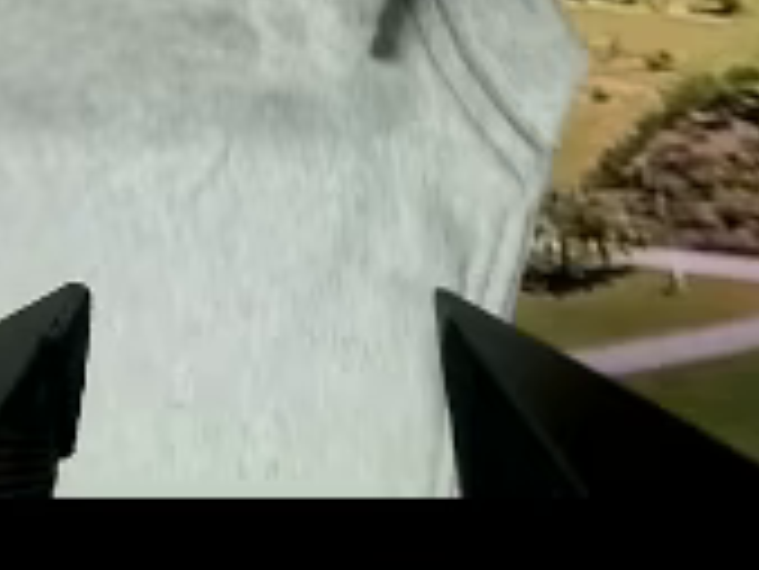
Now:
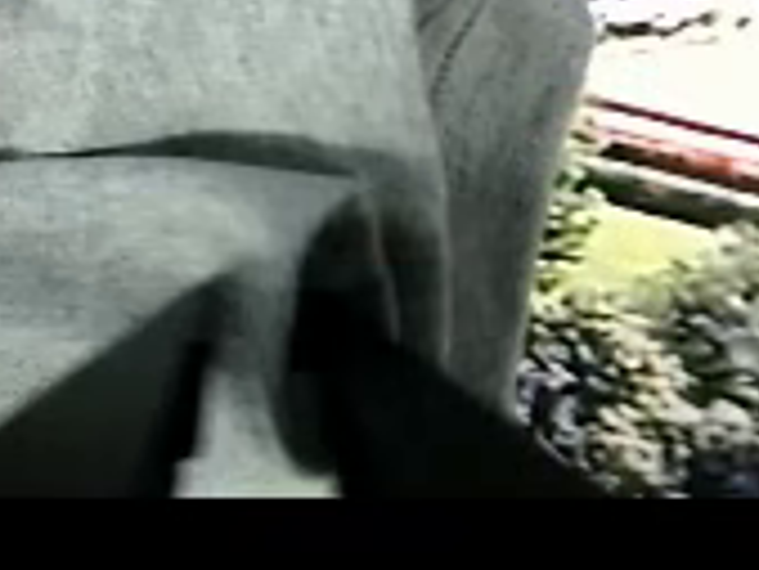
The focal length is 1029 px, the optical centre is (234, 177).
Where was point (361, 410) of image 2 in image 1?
on the gripper
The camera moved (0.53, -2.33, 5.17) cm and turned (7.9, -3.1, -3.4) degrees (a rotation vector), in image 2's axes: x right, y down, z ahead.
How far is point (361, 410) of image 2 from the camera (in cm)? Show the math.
In image 1: it moves with the camera, so can't triangulate
Depth ≈ 13.8 cm
